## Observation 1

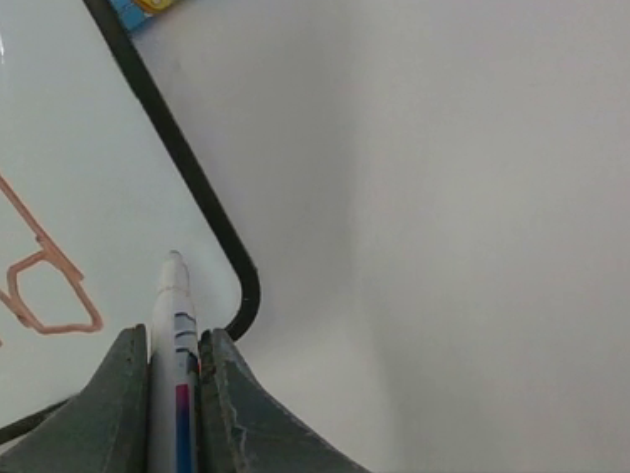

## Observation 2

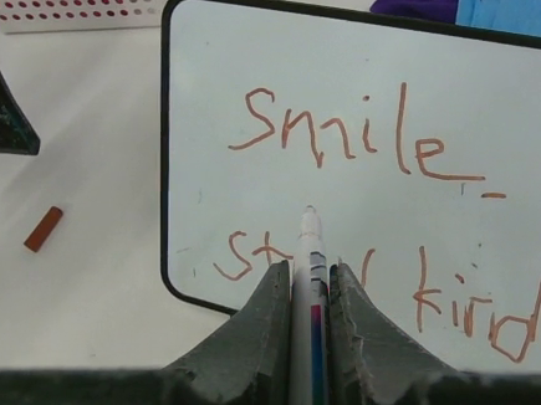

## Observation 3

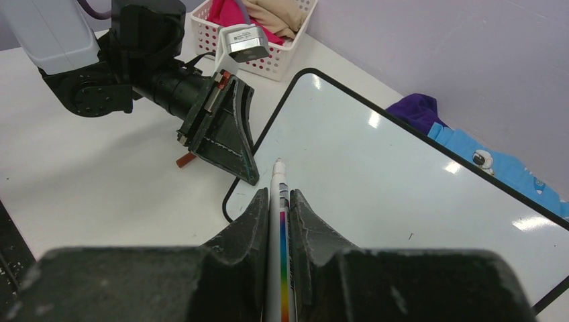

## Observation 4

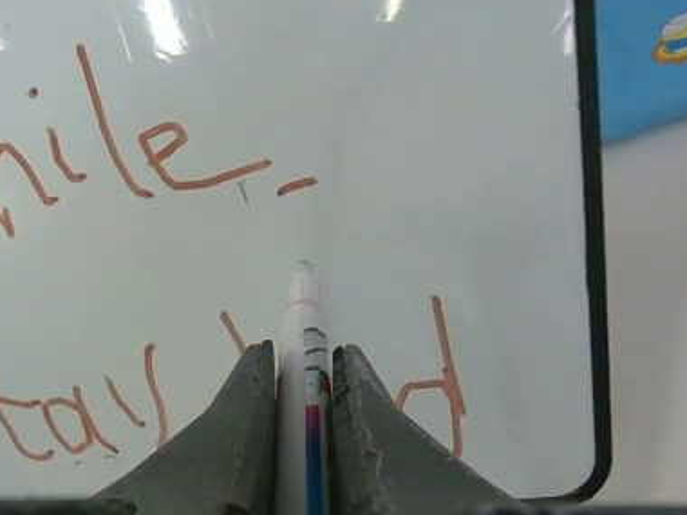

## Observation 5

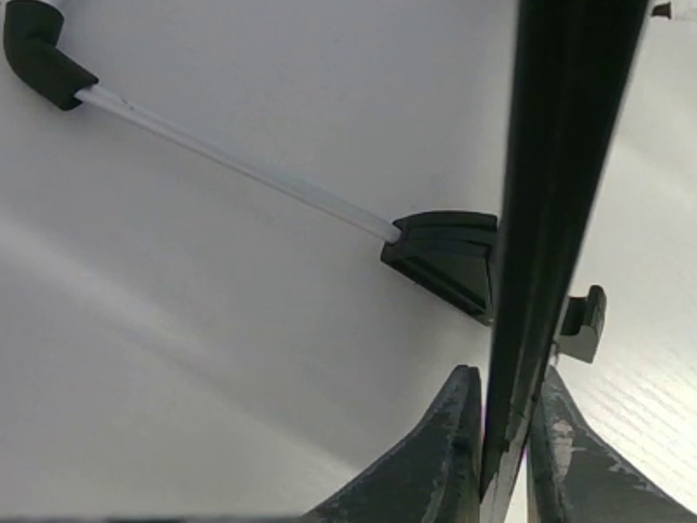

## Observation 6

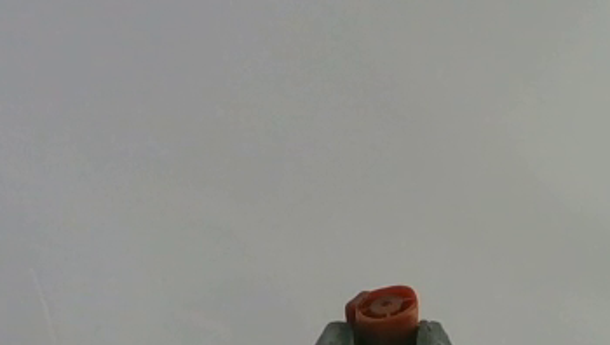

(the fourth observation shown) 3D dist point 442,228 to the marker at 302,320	4 in
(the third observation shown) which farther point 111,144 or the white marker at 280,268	Point 111,144
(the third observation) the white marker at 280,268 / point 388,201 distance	8 in
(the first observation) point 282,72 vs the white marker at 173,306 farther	Point 282,72
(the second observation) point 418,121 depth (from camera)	11 in
